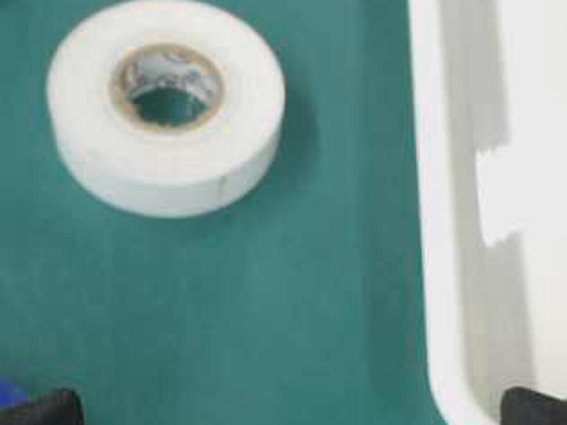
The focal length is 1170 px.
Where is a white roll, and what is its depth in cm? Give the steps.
Position in the image: (133, 49)
Edges: (51, 107), (282, 107)
Apparent size = 282 − 51 = 231 px
Physical size ≈ 7.3 cm
Depth = focal length × physical size / apparent size = 1170 × 7.3 / 231 = 37.0 cm
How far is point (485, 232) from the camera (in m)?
0.38
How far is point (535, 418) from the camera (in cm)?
13.8
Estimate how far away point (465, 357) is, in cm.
31.9
